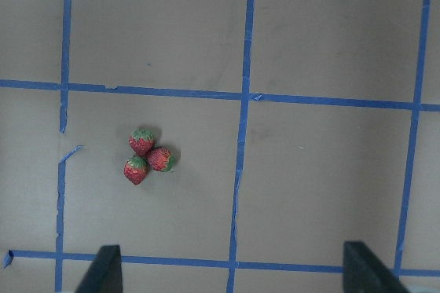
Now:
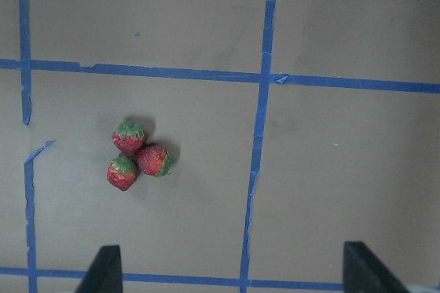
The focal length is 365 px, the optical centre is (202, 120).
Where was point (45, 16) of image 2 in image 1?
[81, 50]
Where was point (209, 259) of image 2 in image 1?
[204, 244]
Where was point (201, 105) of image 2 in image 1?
[197, 117]
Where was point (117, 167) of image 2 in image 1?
[132, 164]
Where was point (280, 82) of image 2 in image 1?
[257, 99]
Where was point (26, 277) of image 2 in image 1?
[54, 260]
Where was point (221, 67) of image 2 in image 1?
[212, 88]
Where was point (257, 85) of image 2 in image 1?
[239, 101]
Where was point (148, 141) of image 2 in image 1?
[155, 145]
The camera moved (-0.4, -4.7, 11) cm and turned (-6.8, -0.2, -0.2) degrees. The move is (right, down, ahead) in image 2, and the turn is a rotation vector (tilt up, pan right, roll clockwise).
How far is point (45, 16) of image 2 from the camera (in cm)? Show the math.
Same point in image 1: (81, 50)
Lens distortion: small
Corrected for the turn = (81, 50) rotated by (6.8, 0.2, 0.2) degrees = (79, 3)
Shift in x = 79 - 45 = 34 px
Pixels from centre = 79 - 202 = -123 px
Depth = (focal length * move right - pixels from centre * move ahead) / shift = (365 * (-0.4) - (-123) * 11) / 34 = (-146 - (-1353)) / 34 = 1207 / 34 = 35.5 cm
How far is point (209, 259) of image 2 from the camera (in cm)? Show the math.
Same point in image 1: (204, 244)
Lens distortion: small
Corrected for the turn = (204, 244) rotated by (6.8, 0.2, 0.2) degrees = (205, 197)
Shift in y = 197 - 259 = -62 px
Pixels from centre = 197 - 120 = 77 px
Depth = (focal length * move down - pixels from centre * move ahead) / shift = (365 * (-4.7) - 77 * 11) / (-62) = (-1715.5 - 847) / (-62) = -2562.5 / (-62) = 41.3 cm
